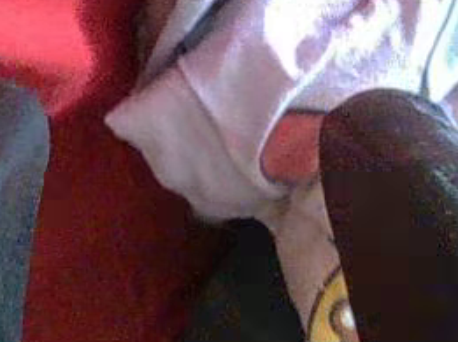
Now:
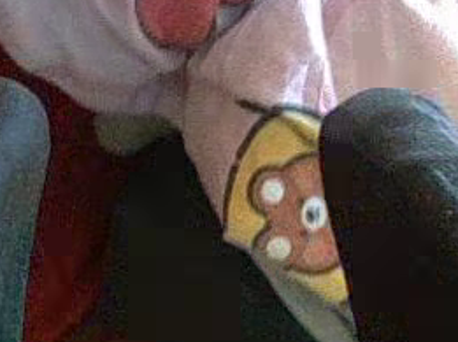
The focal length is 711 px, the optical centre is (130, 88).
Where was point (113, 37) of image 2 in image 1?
[237, 173]
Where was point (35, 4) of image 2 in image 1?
[183, 145]
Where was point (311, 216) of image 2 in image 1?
out of view
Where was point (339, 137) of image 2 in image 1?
on the gripper
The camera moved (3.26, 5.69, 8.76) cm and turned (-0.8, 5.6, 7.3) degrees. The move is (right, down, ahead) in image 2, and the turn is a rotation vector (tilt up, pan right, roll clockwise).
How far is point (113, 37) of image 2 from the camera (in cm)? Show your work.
In image 1: (237, 173)
Lens distortion: small
Corrected for the turn = (237, 173) rotated by (0.8, -5.6, -7.3) degrees = (176, 152)
Disparity in y = 152 - 37 = 115 px
Pixels from centre = 152 - 88 = 64 px
Depth = (focal length * move down - pixels from centre * move ahead) / disparity = (711 * 5.69 - 64 * 8.76) / 115 = (4045.59 - 560.64) / 115 = 3484.95 / 115 = 30.3 cm
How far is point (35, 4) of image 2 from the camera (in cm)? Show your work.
In image 1: (183, 145)
Lens distortion: small
Corrected for the turn = (183, 145) rotated by (0.8, -5.6, -7.3) degrees = (120, 132)
Disparity in y = 132 - 4 = 128 px
Pixels from centre = 132 - 88 = 44 px
Depth = (focal length * move down - pixels from centre * move ahead) / disparity = (711 * 5.69 - 44 * 8.76) / 128 = (4045.59 - 385.44) / 128 = 3660.15 / 128 = 28.6 cm
